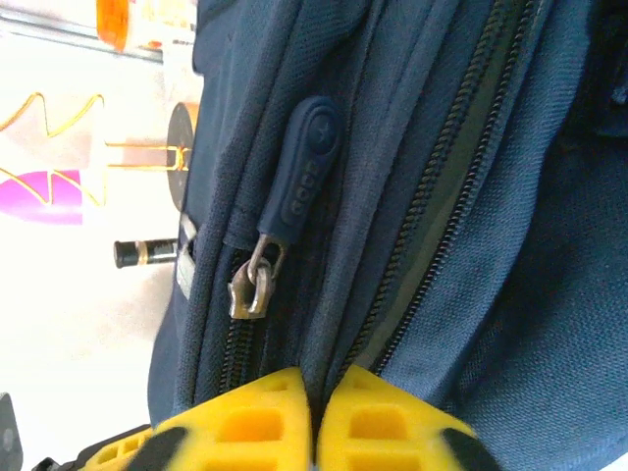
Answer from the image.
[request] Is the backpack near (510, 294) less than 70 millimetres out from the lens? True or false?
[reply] False.
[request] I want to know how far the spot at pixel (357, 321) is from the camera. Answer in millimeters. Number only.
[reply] 80
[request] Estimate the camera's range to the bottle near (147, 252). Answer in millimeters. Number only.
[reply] 556
